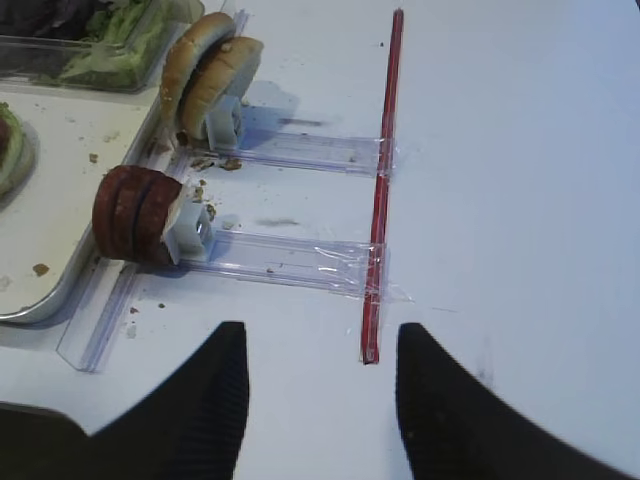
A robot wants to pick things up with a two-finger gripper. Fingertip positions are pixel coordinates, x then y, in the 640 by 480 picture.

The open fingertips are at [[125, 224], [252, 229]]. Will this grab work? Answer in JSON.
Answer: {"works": false, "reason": "finger_hits_object"}

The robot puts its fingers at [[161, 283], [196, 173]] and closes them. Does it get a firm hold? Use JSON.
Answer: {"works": true}

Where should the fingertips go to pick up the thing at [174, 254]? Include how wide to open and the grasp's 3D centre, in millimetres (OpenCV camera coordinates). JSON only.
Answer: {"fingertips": [[78, 253], [217, 199]], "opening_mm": 90, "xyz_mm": [-111, 0, 316]}

